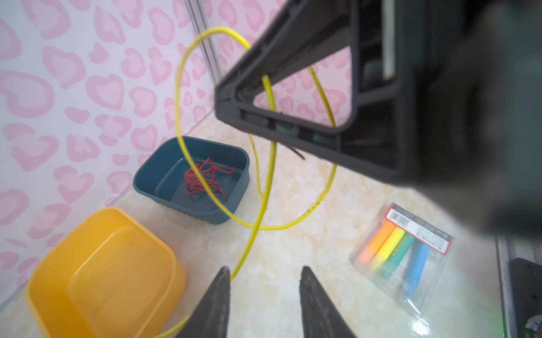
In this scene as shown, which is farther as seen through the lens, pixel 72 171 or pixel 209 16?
pixel 209 16

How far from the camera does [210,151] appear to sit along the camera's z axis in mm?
468

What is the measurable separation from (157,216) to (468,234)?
0.589 meters

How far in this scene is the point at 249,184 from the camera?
1.446ft

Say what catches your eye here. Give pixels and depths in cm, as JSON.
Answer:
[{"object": "table", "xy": [337, 205], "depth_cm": 38.0}, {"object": "empty orange tub", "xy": [102, 278], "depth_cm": 35.4}, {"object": "blue tub", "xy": [188, 212], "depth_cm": 34.3}]

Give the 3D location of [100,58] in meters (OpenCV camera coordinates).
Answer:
(-0.340, -0.216, 0.395)

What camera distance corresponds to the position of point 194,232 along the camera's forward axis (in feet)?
1.272

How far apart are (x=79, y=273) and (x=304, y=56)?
52.2 centimetres

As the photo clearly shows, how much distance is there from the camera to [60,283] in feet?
1.112

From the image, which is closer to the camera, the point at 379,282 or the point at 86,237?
the point at 379,282

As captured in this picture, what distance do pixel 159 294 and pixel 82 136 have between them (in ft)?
1.146

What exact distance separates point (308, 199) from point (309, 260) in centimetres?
11.4

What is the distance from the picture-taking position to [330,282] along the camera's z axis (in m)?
0.302

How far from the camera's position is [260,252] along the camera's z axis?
347 millimetres

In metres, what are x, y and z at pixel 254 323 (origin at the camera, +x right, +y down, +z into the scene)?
(-0.014, 0.218, 0.285)

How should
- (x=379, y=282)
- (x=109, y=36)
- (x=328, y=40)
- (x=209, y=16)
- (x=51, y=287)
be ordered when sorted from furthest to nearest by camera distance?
(x=209, y=16)
(x=109, y=36)
(x=51, y=287)
(x=379, y=282)
(x=328, y=40)

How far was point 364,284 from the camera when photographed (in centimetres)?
29.5

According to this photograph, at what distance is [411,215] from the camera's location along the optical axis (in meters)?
0.331
